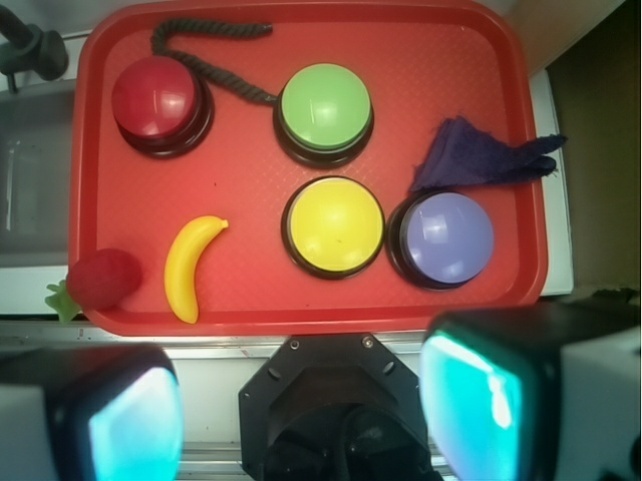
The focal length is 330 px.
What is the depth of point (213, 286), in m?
0.275
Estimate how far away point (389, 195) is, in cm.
28.2
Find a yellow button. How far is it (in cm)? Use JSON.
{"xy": [335, 217], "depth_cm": 24.6}
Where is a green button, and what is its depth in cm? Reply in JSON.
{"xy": [324, 99], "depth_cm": 25.3}
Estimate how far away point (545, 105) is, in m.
0.297
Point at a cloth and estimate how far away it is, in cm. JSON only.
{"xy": [466, 155], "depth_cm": 27.1}
